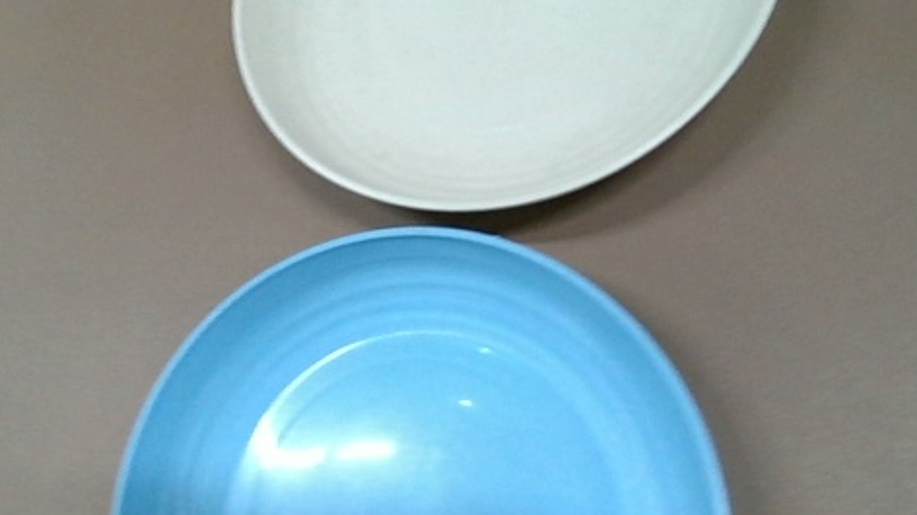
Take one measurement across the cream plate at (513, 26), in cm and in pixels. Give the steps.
Physical size ≈ 18.3 cm
Edges: (234, 45), (752, 45)
Size in pixels = 752 - 234 = 518 px
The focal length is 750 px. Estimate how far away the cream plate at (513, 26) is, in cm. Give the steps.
Depth = focal length · physical size / size in pixels = 750 · 18.3 / 518 = 26.5 cm
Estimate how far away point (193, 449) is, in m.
0.27
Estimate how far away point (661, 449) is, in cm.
22.0
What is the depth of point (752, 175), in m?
0.24
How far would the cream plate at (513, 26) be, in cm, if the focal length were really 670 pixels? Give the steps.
Depth = focal length · physical size / size in pixels = 670 · 18.3 / 518 = 23.7 cm
